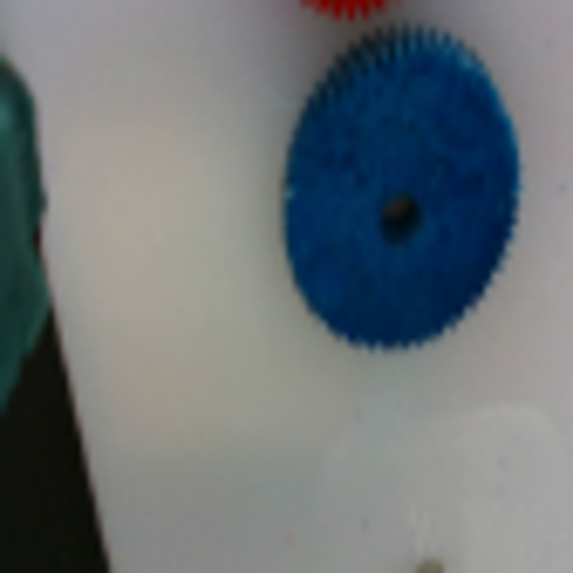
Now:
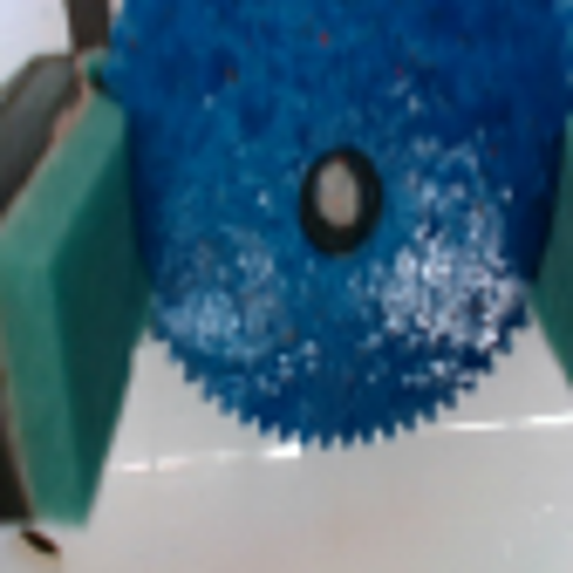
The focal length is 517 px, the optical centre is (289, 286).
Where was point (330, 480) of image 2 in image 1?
out of view
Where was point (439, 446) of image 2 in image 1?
out of view
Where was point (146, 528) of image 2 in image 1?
out of view
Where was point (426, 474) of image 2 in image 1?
out of view
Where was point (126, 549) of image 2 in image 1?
out of view
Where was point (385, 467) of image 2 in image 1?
out of view
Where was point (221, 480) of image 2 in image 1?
out of view
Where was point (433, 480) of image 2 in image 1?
out of view
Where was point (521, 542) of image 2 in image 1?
out of view
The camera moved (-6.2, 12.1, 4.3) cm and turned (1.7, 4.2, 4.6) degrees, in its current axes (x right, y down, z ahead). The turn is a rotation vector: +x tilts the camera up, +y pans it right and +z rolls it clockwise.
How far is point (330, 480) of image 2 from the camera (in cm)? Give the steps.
Same point in image 1: out of view, so can't triangulate
Depth by eye ≈ 27.6 cm
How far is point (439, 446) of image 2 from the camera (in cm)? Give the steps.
Same point in image 1: out of view, so can't triangulate
Depth by eye ≈ 26.9 cm
